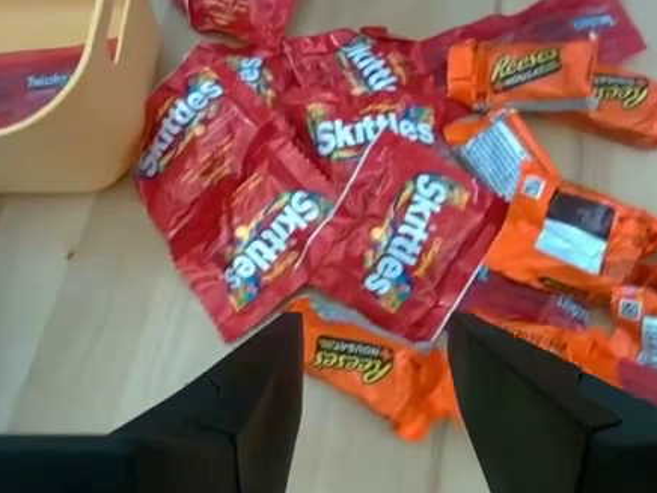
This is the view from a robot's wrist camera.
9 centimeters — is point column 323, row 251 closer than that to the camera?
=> no
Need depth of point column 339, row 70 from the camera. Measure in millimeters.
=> 254
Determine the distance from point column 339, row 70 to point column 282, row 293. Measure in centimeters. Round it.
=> 12
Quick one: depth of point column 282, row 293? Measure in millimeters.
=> 224
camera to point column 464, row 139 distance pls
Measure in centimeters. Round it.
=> 25
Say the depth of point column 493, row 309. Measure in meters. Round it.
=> 0.21
